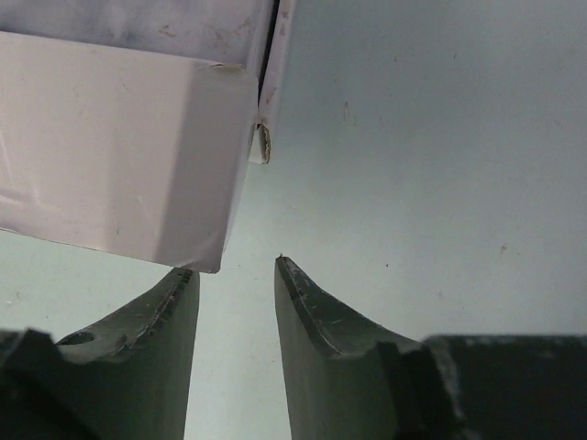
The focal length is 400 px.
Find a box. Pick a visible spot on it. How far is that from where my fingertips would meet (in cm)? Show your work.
Where the fingertips would meet: pixel (236, 267), depth ≈ 14.9 cm
Box: pixel (71, 142), depth ≈ 11.6 cm
Ahead = object depth - fingertip depth = 11.6 - 14.9 = -3.3 cm
Right of the fingertips ≈ -4.9 cm
Down from the fingertips ≈ -4.0 cm
Total distance = sqrt(ahead^2 + right^2 + down^2) = sqrt((-3.3)^2 + (-4.9)^2 + (-4.0)^2) = 7.1 cm
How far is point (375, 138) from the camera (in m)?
0.206
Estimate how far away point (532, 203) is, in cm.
19.4
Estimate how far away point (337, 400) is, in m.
0.060
